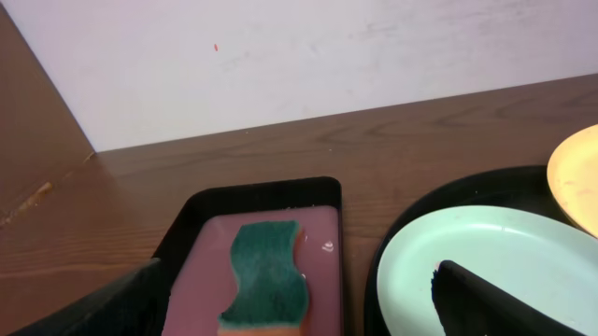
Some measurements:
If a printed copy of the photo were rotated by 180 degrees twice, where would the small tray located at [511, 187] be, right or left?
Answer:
right
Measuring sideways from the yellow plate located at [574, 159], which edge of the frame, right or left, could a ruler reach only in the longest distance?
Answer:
left
